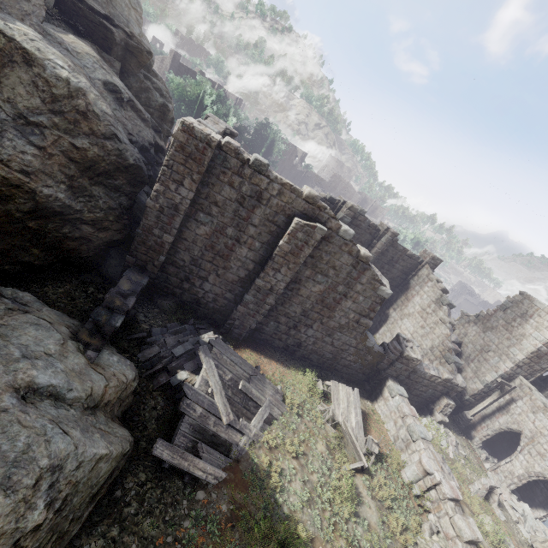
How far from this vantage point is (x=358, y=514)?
926cm

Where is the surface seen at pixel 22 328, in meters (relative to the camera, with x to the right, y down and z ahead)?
(-6.21, 1.34, 6.77)

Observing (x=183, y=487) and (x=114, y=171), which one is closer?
(x=183, y=487)

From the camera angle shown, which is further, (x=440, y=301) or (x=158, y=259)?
(x=440, y=301)

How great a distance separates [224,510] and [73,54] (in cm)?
1554

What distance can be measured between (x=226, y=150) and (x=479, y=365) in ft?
76.0

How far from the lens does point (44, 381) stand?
587 cm

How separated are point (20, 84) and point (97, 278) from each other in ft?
22.1

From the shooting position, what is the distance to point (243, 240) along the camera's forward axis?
11281 mm

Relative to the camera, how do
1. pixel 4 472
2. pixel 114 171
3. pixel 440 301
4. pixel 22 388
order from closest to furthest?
pixel 4 472 < pixel 22 388 < pixel 114 171 < pixel 440 301

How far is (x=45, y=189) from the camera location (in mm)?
8328

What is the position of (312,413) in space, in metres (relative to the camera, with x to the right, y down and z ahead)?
(1.67, 6.09, 11.99)

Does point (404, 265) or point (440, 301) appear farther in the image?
point (404, 265)

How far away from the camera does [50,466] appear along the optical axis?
15.6ft

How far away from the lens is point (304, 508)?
8.41 m

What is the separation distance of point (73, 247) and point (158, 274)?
317 centimetres

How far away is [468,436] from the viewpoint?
771 inches

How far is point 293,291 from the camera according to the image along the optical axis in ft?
41.7

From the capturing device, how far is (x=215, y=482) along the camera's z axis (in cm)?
761

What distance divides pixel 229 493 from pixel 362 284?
9.33 m

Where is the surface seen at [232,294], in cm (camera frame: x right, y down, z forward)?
(-191, 92, 1259)

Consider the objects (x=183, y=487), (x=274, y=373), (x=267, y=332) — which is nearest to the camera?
(x=183, y=487)

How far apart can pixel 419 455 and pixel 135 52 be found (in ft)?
81.9
